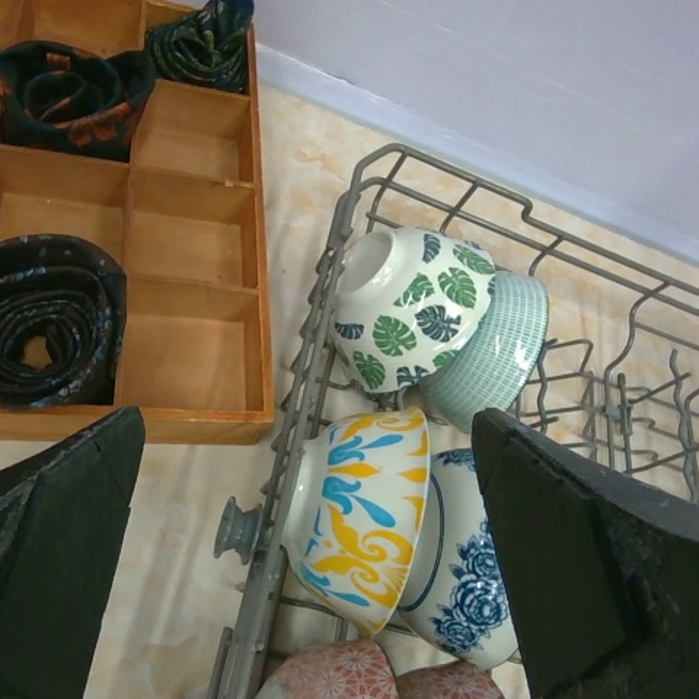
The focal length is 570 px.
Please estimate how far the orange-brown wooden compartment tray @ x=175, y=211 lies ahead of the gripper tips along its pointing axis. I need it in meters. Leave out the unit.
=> 0.258
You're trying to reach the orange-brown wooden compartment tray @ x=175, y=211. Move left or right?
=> left
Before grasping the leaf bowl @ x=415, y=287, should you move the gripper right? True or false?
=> True.
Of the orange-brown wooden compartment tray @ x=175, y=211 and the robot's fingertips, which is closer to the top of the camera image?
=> The orange-brown wooden compartment tray @ x=175, y=211.
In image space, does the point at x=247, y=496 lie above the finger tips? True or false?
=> False.
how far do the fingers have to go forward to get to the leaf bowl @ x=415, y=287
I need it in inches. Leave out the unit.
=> 6.0
